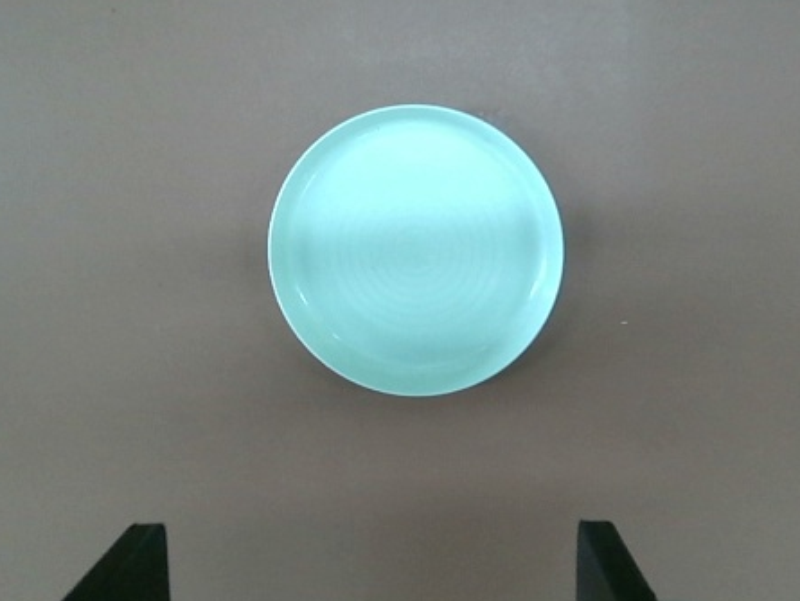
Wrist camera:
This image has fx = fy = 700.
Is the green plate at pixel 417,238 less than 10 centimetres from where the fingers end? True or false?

False.

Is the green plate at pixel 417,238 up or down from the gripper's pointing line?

Up.

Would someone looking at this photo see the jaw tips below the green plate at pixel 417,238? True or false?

True.

